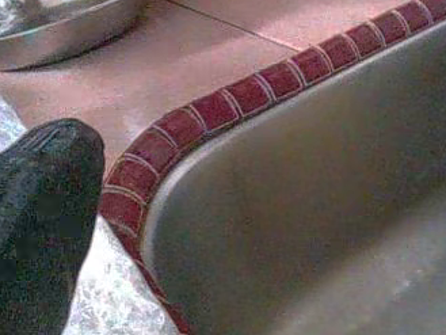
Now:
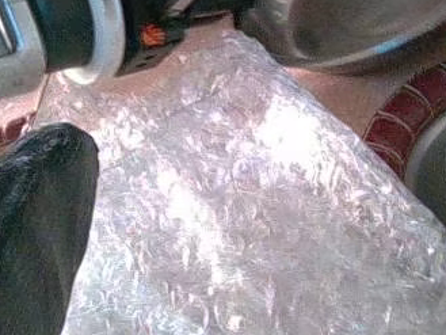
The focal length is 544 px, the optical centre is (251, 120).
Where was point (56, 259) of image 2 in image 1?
on the gripper
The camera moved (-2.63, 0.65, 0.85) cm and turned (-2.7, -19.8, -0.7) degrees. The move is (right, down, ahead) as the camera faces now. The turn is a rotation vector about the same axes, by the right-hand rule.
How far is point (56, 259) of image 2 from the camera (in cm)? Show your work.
Same point in image 1: it moves with the camera, so can't triangulate
Depth by eye ~ 7.6 cm
